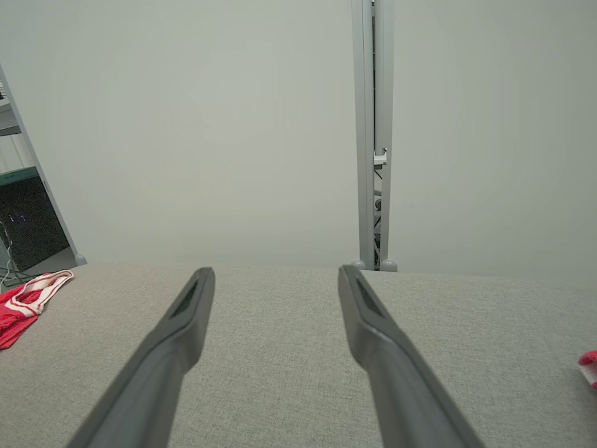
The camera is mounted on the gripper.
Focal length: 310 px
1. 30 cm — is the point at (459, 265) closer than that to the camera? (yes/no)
No.
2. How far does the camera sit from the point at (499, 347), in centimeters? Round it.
About 29 cm.
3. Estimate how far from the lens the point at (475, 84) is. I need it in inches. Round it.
About 22 in.
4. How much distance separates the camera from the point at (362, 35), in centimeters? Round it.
About 58 cm.
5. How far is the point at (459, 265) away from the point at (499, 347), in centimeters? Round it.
About 44 cm.
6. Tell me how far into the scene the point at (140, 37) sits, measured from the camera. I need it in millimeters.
About 671 mm.
